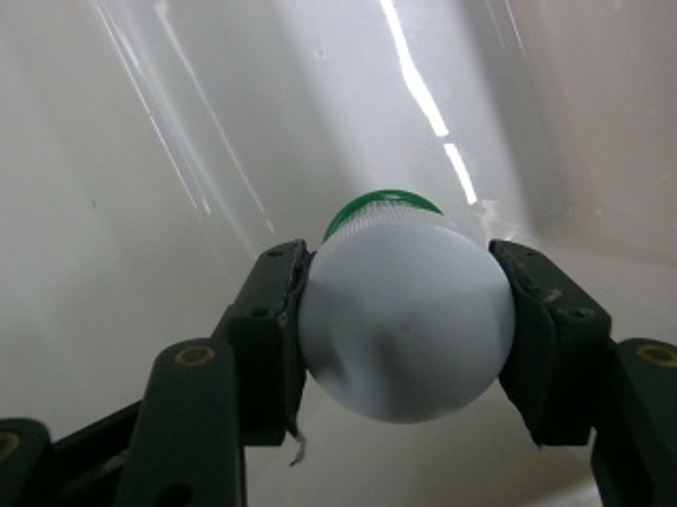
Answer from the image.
Operator: Depth to the point at (618,381), please. Answer in inches. Leave out the unit.
Robot: 2.5
Operator: Estimate depth: the white plastic bin seen at (125,159). Answer in inches. Leave out the unit.
Robot: 6.9
Operator: If I'm looking through this camera, how far away is the point at (153,250), in inches? Leave out the unit.
Robot: 6.9
Operator: Check: the point at (20,47) nearer than 4 inches to camera?
Robot: no
Operator: Is it more than 10 inches from the camera to the point at (352,58)?
Robot: no
Operator: What's the z-distance of the point at (496,208) from the camera, in inches? Leave out the unit.
Robot: 7.6
